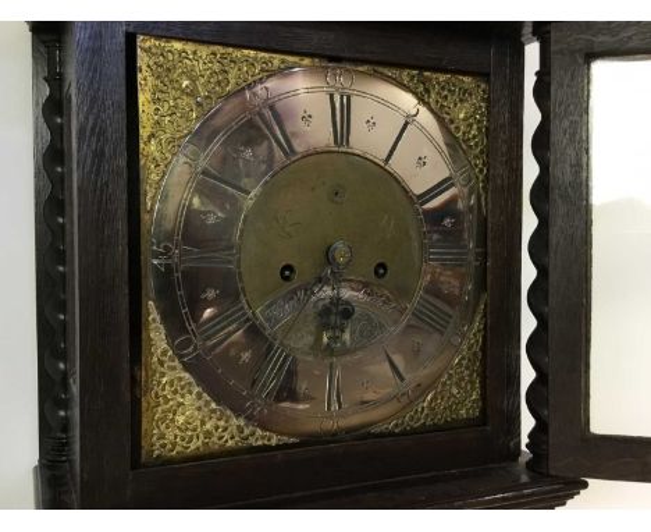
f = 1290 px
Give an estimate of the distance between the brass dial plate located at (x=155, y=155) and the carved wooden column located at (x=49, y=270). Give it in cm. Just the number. 18.4
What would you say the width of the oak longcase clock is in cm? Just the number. 46.9
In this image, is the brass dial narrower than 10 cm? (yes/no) no
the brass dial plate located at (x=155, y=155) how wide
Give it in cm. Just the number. 26.0
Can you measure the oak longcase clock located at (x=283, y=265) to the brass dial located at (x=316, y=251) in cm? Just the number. 2.6
